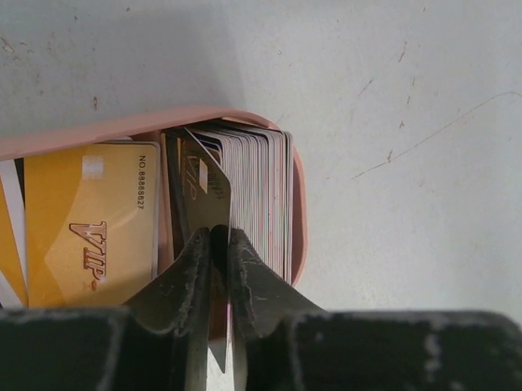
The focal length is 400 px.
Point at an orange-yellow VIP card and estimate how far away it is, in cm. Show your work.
Pixel: (91, 182)
Edge pixels: (26, 227), (156, 222)
Size in the image = sqrt((156 - 26)^2 + (227 - 222)^2) = 130 px
True size: about 5.3 cm
Distance from the camera = focal length * true size / size in the image = 400 * 5.3 / 130 = 16.3 cm
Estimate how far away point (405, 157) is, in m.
0.253
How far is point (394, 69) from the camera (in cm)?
23.1
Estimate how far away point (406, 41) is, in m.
0.229
